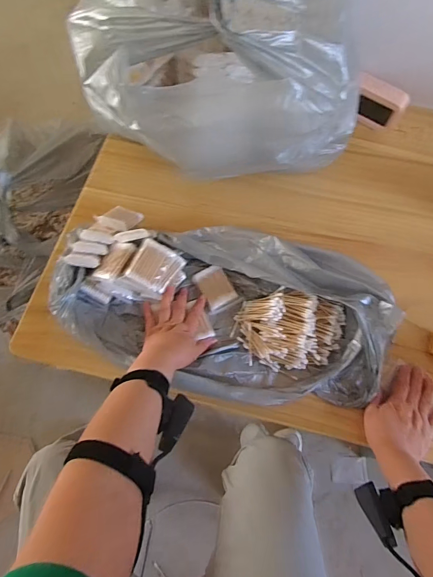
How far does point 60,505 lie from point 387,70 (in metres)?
1.14

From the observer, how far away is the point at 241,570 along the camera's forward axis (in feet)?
1.62

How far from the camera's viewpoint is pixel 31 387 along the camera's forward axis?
1.08 metres

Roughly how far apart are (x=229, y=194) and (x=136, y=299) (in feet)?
0.93

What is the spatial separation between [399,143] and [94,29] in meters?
0.66

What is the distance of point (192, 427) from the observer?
108.6cm

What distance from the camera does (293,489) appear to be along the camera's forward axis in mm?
540

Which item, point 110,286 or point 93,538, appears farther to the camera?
point 110,286

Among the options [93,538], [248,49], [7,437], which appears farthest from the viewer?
[7,437]

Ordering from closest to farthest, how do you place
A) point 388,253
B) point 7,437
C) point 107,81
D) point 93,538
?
point 93,538, point 107,81, point 388,253, point 7,437

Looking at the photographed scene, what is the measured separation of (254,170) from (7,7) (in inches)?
86.96

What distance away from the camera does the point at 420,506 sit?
17.50 inches

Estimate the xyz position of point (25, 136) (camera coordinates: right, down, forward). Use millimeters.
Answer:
(-538, -429, 1016)

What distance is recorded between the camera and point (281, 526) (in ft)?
1.67

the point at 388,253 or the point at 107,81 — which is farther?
the point at 388,253

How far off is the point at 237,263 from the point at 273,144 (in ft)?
0.72

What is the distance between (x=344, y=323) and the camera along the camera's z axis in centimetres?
62.2

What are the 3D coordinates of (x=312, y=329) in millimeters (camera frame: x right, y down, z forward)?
(157, 67, 590)

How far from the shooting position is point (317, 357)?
597 millimetres

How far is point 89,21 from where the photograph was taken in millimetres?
570

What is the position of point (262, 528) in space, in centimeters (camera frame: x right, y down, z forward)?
(6.4, 33.9, 50.9)

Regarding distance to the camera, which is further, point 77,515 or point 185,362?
point 185,362

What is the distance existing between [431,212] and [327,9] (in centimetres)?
43.8
